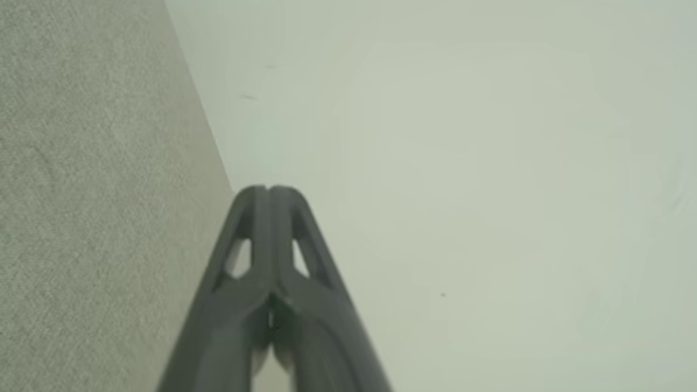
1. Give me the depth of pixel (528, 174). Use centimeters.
Roughly 70.6 cm from the viewpoint.
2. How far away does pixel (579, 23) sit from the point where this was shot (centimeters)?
62.1 cm from the camera.
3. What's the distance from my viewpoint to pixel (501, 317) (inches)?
30.5 in.
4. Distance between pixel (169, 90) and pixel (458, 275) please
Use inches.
About 18.7 in.
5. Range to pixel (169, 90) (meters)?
The camera is 0.411 m from pixel (169, 90).
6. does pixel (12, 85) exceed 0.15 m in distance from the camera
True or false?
true
